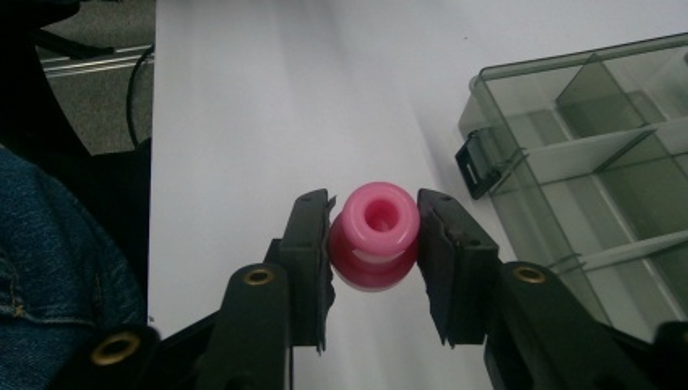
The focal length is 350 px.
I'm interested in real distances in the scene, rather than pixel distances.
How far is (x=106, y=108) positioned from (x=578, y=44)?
1146 millimetres

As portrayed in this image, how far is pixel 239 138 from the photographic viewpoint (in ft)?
0.67

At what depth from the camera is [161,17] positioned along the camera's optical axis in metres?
0.25

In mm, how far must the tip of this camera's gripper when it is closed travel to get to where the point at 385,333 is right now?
74

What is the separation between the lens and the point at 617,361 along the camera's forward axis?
0.05m

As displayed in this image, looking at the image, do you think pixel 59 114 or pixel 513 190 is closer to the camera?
pixel 513 190

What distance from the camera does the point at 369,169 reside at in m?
0.20

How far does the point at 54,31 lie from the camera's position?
1.14 metres

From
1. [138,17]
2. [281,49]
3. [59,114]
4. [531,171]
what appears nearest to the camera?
[531,171]

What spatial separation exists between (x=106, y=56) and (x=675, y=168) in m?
1.35

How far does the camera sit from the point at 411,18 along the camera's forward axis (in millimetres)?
249

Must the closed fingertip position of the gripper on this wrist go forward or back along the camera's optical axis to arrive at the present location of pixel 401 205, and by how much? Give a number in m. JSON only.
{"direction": "back", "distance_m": 0.038}

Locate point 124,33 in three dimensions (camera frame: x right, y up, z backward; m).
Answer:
(-0.711, 0.523, -1.134)

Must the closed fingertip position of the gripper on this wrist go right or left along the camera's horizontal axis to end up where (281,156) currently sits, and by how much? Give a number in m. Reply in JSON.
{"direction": "left", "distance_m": 0.044}

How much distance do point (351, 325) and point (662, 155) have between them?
0.16 m

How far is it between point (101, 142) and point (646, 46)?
3.704 feet

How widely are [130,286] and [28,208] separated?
69 millimetres

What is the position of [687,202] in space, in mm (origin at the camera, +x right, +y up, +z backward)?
(146, -3, -149)

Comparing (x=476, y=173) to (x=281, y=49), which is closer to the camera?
(x=476, y=173)

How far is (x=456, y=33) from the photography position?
243 mm

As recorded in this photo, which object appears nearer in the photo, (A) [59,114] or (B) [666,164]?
(B) [666,164]

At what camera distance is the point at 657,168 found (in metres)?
0.16

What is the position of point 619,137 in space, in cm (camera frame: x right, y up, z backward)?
(12.4, 2.6, -15.7)

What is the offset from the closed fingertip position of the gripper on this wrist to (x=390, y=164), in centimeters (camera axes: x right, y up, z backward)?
(1.7, 2.3, -8.5)

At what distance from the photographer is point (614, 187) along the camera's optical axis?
0.602 ft

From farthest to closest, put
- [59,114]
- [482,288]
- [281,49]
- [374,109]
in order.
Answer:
[59,114], [281,49], [374,109], [482,288]

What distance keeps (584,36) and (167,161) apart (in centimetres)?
28.4
